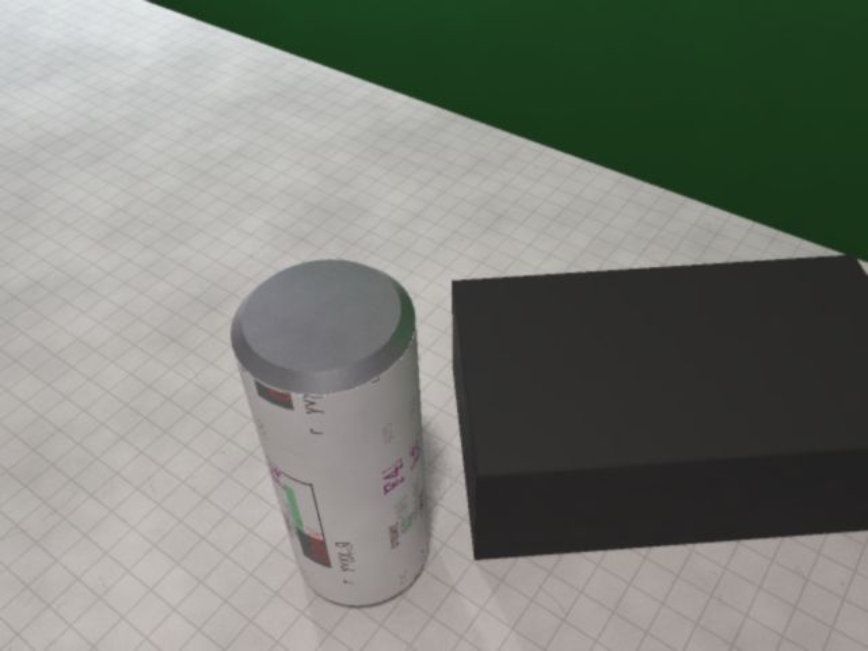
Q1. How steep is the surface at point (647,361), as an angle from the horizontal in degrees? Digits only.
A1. 0

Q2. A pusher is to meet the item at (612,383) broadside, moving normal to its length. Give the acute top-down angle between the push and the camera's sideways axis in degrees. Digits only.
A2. 87

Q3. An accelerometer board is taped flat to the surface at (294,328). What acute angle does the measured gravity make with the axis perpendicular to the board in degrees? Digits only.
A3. 0

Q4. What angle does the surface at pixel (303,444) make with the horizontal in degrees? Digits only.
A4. 90

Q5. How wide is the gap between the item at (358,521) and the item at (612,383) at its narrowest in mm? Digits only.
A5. 17

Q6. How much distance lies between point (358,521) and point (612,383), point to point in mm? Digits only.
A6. 109

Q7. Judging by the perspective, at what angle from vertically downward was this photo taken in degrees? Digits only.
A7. 44

